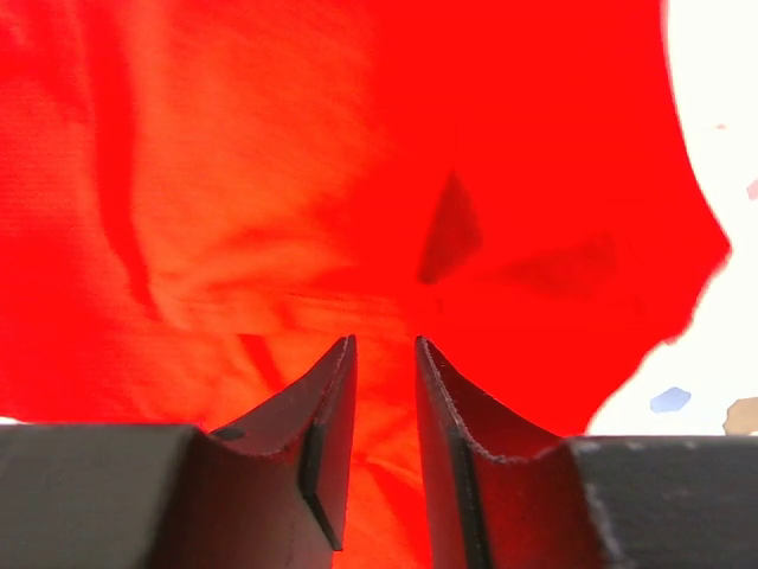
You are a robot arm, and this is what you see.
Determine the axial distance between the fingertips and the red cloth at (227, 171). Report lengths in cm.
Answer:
7.0
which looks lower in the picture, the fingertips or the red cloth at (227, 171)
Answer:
the fingertips
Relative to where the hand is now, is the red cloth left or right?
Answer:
left
